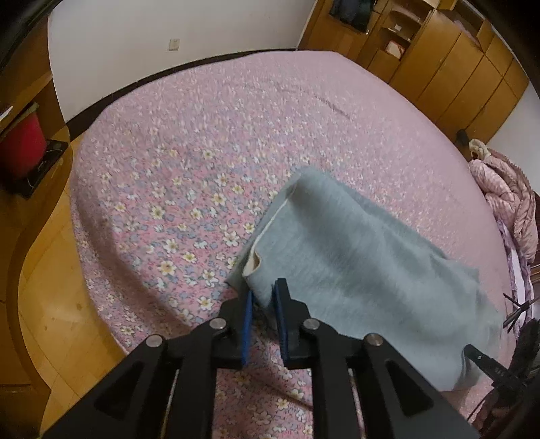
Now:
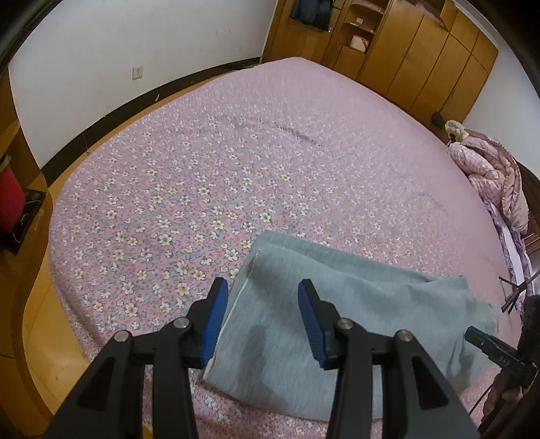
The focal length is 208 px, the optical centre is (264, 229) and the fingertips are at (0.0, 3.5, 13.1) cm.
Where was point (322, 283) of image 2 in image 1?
[361, 217]
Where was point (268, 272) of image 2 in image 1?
[310, 193]
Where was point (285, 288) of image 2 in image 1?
[325, 212]
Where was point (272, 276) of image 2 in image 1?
[314, 198]
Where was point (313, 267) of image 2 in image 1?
[352, 202]
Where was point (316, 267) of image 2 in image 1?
[354, 204]
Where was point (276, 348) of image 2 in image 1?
[308, 274]
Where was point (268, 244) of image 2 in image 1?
[310, 170]
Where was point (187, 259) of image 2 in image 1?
[228, 173]
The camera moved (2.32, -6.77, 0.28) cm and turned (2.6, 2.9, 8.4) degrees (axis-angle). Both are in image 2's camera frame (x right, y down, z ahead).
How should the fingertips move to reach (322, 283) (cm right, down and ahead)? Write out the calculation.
Match in image 1: (361, 217)
Lens distortion: small
Corrected for the turn = (361, 217) rotated by (-2.6, -2.9, -8.4) degrees = (346, 214)
Parallax in y = 214 − 283 = -69 px
Pixels from centre = 214 − 229 = -15 px
Depth = (focal length × move down − pixels from centre × move ahead) / parallax = (208 × (-6.77) − (-15) × 0.28) / (-69) = (-1408.16 − (-4.2)) / (-69) = -1403.96 / (-69) = 20.3 cm
Right of the camera ≈ 6.0 cm
Down from the camera ≈ 5.6 cm
Offset = (right, down, depth) − fingertips = (6.0, 5.6, 20.3) − (0.0, 3.5, 13.1) = (6.0, 2.1, 7.2) cm
Is that point where the fingertips would close? no
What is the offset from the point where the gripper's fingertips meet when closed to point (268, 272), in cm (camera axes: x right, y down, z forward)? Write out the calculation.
Match in image 1: (310, 193)
Lens distortion: small
Corrected for the turn = (310, 193) rotated by (-2.6, -2.9, -8.4) degrees = (294, 197)
Parallax in y = 197 − 272 = -75 px
Pixels from centre = 197 − 229 = -32 px
Depth = (focal length × move down − pixels from centre × move ahead) / parallax = (208 × (-6.77) − (-32) × 0.28) / (-75) = (-1408.16 − (-8.96)) / (-75) = -1399.2 / (-75) = 18.7 cm
Right of the camera = (x − centre x) × depth / focal length = (268 − 264) × 18.7 / 208 = 0.4 cm
Down from the camera = (y − centre y) × depth / focal length = (272 − 229) × 18.7 / 208 = 3.9 cm
Offset = (right, down, depth) − fingertips = (0.4, 3.9, 18.7) − (0.0, 3.5, 13.1) = (0.4, 0.4, 5.6) cm
Is that point where the fingertips would close? no
